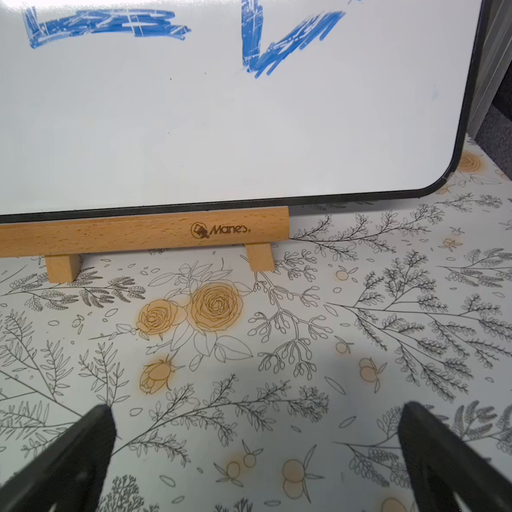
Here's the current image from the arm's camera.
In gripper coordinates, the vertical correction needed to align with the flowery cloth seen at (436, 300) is 0.029 m down.
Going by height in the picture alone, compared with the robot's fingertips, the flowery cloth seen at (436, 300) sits higher.
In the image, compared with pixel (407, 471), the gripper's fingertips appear higher.
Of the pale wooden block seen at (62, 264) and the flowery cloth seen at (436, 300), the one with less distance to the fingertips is the flowery cloth.
